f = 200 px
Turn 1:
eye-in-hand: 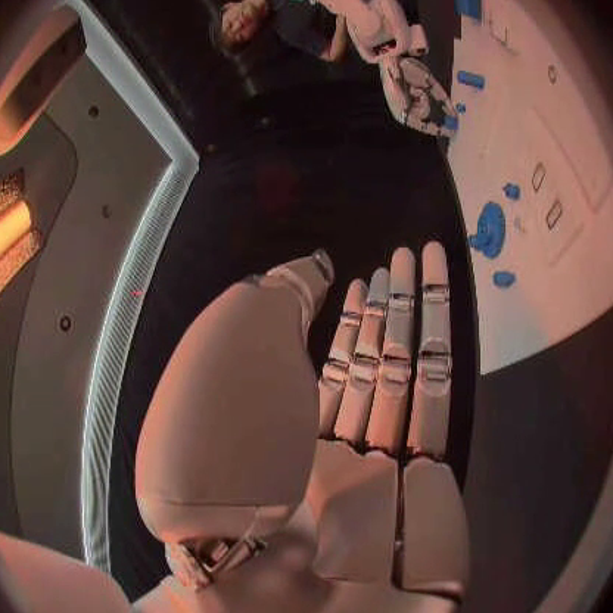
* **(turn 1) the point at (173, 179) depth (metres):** 1.4
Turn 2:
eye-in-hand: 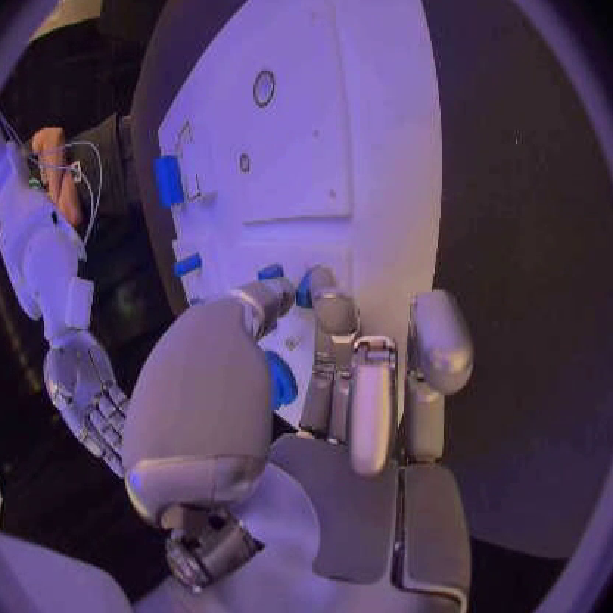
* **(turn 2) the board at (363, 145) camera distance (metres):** 0.1
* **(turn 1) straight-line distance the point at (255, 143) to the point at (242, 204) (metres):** 0.5
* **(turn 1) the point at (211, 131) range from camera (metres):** 1.4
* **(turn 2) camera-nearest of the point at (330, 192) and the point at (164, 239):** point at (330, 192)
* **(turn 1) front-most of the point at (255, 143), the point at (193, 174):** point at (255, 143)
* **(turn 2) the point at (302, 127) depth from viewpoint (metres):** 0.1
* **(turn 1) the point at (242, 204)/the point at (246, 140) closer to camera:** point at (242, 204)
